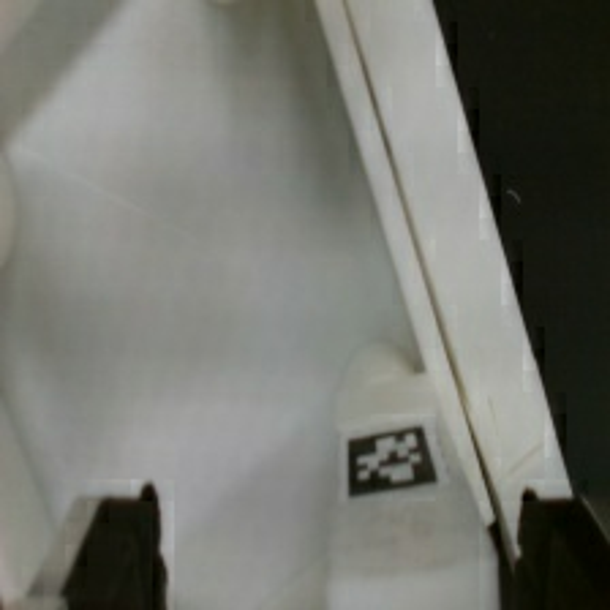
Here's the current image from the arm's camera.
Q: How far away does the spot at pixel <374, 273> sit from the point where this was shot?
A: 6.3 in
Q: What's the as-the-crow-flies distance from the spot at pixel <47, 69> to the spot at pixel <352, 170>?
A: 4.4 in
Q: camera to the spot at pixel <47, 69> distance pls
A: 6.2 in
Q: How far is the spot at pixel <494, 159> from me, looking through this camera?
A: 6.0 in
